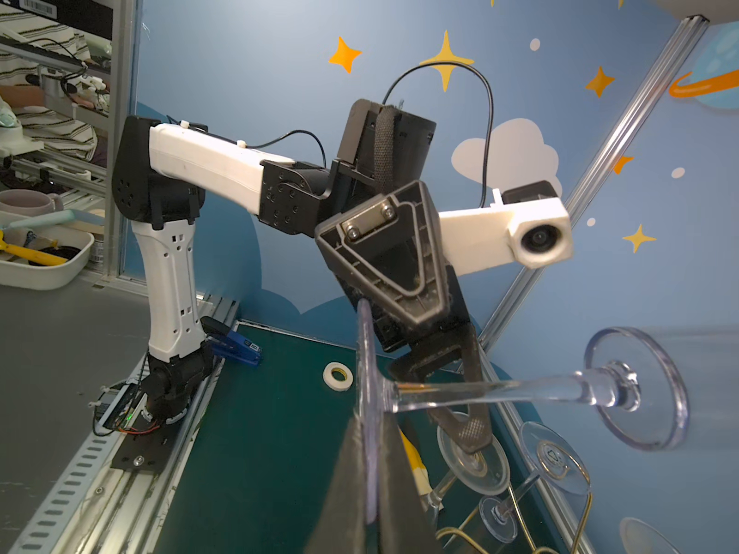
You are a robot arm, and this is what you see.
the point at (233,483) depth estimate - 52.2 centimetres
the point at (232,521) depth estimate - 48.3 centimetres
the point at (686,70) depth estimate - 63.5 centimetres
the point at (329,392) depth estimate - 75.2 centimetres
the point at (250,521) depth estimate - 49.2 centimetres
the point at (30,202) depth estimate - 72.0 centimetres
